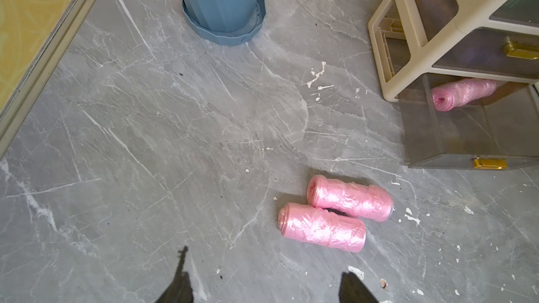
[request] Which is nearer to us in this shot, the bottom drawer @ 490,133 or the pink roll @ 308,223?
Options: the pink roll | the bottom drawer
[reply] the pink roll
